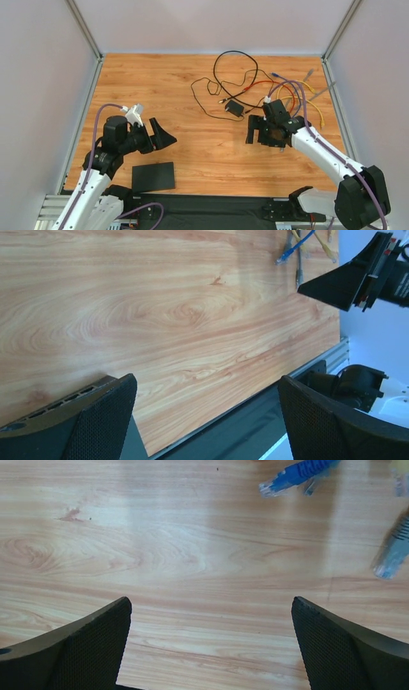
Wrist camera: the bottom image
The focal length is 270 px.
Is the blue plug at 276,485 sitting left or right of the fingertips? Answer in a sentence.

Measured against the claw, the blue plug at 276,485 lies right.

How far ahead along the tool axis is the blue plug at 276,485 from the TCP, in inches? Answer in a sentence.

Projected onto the approach axis, the distance from the fingertips to the blue plug at 276,485 comes to 2.7 inches.

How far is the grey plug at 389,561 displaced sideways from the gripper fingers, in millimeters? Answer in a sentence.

The off-center distance of the grey plug at 389,561 from the gripper centerline is 119 millimeters to the right.

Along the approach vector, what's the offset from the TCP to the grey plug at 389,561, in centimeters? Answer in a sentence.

To be level with the grey plug at 389,561, the gripper must still advance 3.8 centimeters.

